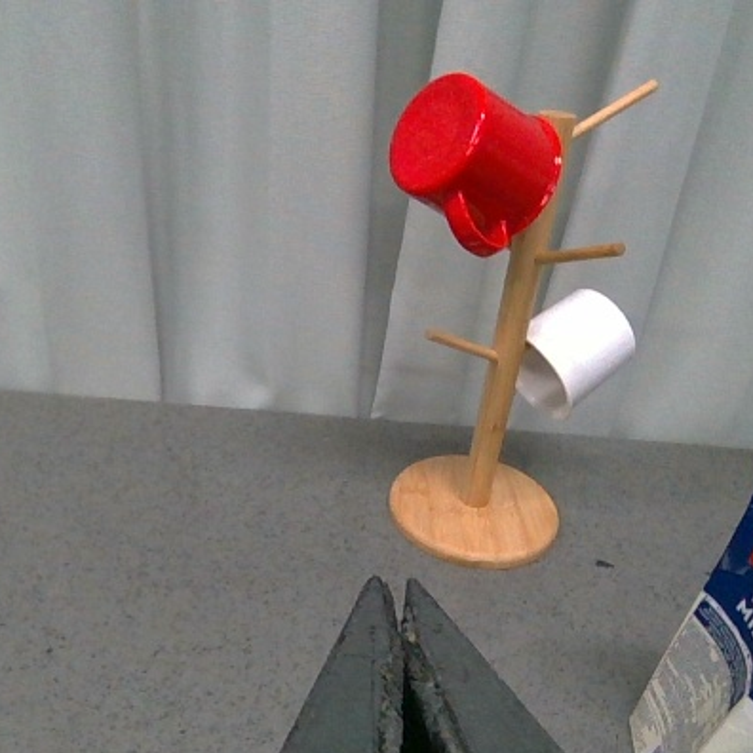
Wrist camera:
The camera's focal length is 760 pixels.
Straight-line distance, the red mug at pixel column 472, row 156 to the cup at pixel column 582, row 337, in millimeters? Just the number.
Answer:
173
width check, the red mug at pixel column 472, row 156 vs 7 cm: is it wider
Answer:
yes
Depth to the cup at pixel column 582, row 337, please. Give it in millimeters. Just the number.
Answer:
505
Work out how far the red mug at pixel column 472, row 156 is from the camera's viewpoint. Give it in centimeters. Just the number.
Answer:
38.2
